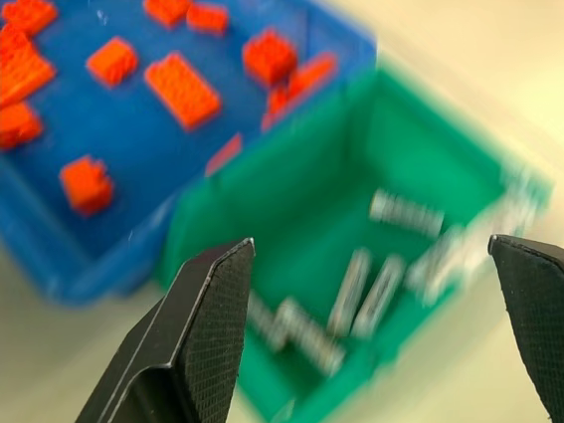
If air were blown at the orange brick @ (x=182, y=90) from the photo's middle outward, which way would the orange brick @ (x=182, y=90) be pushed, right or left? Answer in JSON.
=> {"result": "left"}
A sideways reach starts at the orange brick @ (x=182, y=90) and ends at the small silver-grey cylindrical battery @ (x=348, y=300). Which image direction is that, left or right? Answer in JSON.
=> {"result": "right"}
